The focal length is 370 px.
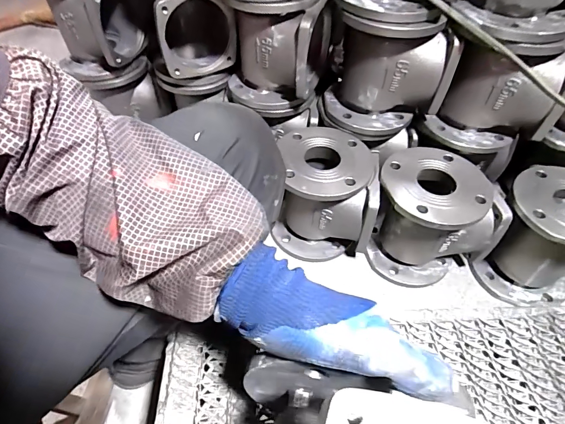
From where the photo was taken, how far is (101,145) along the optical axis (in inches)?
9.48

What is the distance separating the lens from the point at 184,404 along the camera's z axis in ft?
1.26

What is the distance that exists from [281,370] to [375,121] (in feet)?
1.78

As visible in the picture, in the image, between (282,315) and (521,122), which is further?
(521,122)

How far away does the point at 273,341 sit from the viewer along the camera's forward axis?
0.23m

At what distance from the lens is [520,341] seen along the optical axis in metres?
0.43

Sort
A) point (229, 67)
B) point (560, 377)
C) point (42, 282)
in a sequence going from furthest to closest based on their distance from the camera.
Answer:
point (229, 67)
point (560, 377)
point (42, 282)

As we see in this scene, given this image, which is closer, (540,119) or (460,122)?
(540,119)

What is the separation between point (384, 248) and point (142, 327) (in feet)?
1.58

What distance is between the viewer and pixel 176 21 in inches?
33.13

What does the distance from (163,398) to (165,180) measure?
0.861ft

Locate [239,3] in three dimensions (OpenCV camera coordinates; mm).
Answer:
(-69, -336, 595)

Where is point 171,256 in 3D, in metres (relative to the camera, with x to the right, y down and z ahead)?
(-0.067, 0.027, 0.222)

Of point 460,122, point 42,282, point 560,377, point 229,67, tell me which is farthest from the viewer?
point 229,67

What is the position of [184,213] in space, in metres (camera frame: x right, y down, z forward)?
(-0.063, 0.001, 0.238)

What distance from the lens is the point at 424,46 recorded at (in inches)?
22.99

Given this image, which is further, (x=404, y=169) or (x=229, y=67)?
(x=229, y=67)

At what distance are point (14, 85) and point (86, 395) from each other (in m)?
0.49

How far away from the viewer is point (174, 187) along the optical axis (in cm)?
25.0

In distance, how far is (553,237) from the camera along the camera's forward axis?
552mm

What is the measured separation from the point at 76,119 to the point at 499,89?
606 millimetres

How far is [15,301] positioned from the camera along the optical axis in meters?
0.26

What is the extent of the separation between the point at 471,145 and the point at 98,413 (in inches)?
29.38
